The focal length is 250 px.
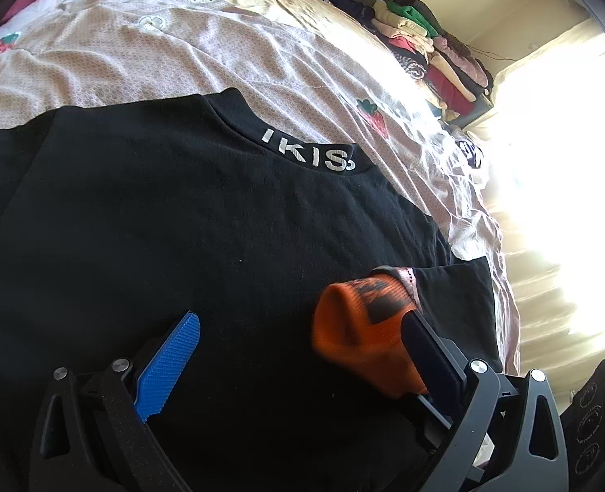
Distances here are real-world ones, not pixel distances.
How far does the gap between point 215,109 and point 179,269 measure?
0.353 ft

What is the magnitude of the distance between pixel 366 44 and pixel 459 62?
104.6 cm

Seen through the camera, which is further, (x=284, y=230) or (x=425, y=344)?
(x=284, y=230)

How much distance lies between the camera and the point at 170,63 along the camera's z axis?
14.5 cm

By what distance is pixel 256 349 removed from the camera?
119 mm

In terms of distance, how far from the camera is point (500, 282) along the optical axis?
1.374 ft

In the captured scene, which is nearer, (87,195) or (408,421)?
(87,195)

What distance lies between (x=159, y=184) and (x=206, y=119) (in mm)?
56

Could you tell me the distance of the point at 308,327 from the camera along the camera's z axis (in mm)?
140

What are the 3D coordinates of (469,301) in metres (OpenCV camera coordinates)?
(0.186, 0.061, 0.226)

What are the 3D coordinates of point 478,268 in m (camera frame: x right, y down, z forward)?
(0.207, 0.026, 0.239)

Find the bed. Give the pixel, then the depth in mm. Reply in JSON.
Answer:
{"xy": [202, 65], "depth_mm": 162}

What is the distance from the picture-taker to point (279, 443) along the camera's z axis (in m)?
0.101

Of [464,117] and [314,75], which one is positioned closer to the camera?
[314,75]

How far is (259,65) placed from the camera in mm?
209

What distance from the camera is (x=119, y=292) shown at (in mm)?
89

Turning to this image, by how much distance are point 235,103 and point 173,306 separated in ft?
0.462

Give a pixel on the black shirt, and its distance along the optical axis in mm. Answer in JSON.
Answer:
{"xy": [202, 247], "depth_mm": 120}

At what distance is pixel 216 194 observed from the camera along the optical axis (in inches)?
5.19
